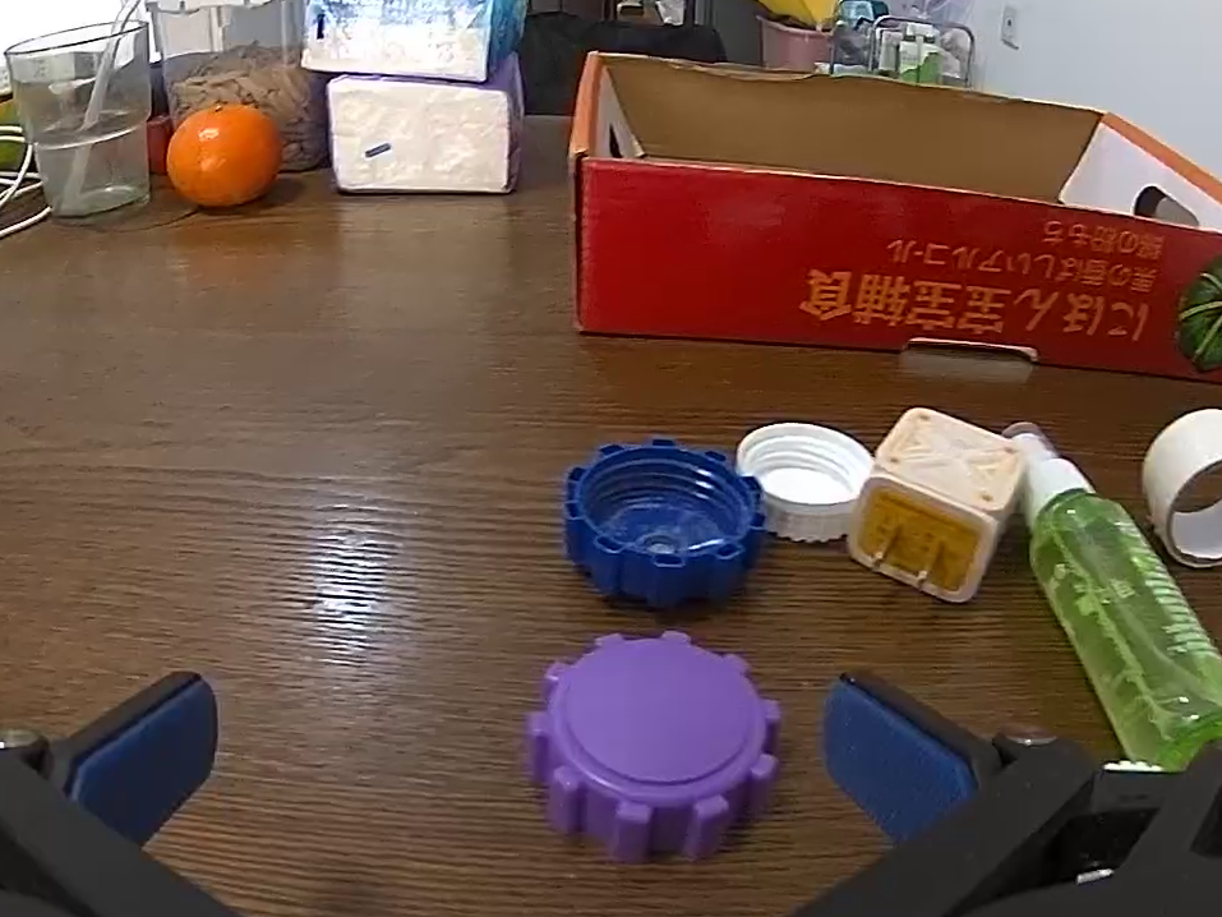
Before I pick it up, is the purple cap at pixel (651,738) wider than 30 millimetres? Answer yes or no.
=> Yes
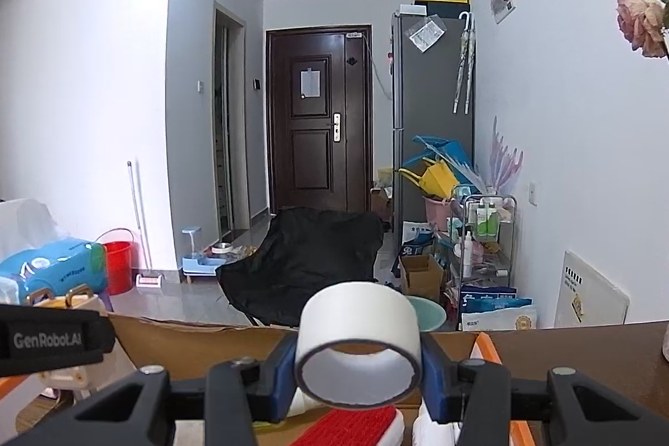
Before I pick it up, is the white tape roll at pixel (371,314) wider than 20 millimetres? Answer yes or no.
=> Yes
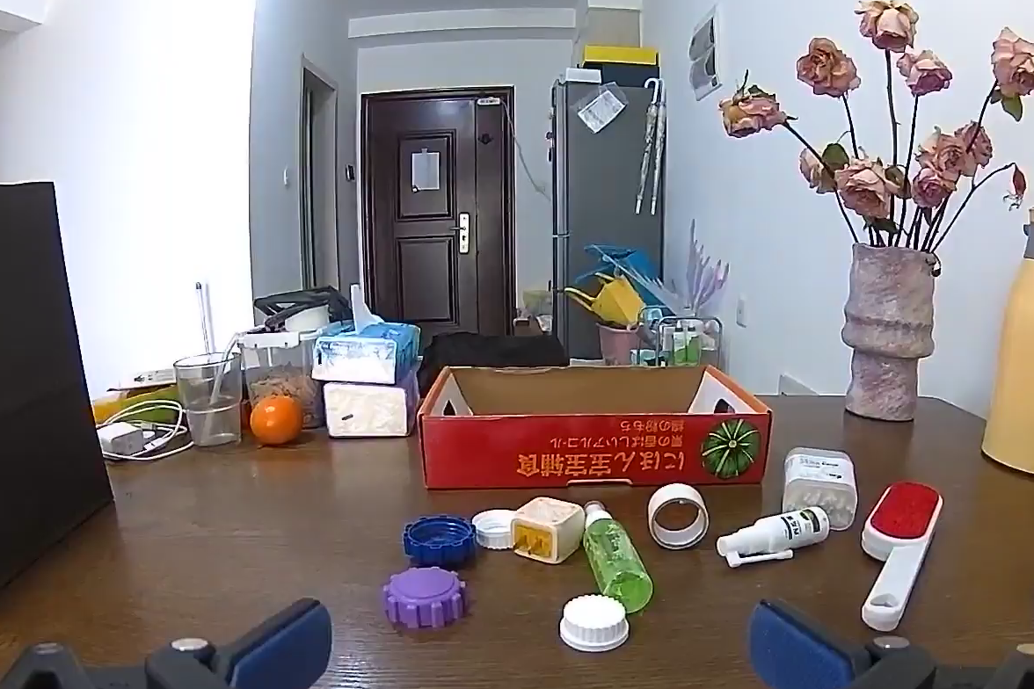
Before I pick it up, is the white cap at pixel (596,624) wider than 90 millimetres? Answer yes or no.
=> No
